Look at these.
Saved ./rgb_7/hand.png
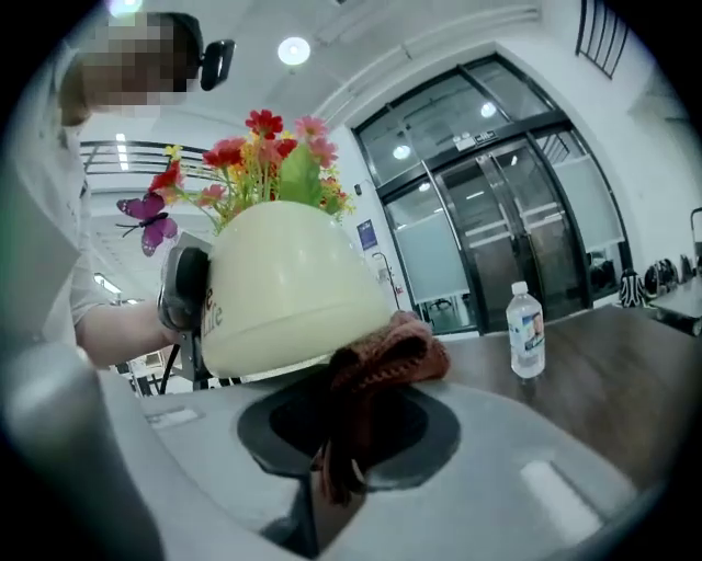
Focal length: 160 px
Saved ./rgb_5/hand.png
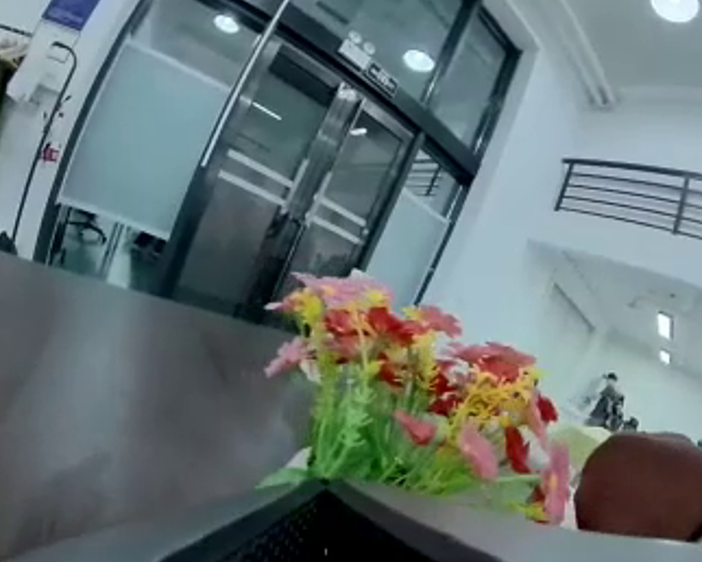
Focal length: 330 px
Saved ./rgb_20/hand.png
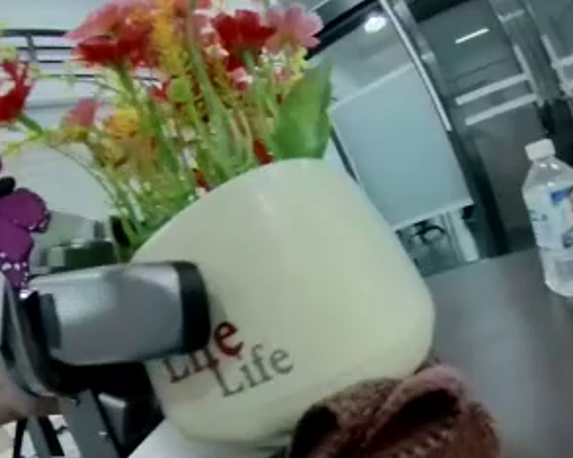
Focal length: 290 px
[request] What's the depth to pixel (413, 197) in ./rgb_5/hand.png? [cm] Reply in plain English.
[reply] Close to 340 cm.
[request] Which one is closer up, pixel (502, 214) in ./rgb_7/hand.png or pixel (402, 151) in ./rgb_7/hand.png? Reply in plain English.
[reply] Pixel (502, 214) in ./rgb_7/hand.png is closer to the camera.
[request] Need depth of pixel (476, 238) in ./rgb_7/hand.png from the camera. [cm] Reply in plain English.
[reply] 193 cm or so.
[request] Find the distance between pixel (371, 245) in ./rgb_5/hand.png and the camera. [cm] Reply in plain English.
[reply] Looks like 314 cm.
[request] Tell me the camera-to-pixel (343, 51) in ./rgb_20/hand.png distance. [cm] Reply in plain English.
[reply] Roughly 253 cm.
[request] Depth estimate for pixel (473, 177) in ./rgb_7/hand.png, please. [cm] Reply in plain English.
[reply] That's 180 cm.
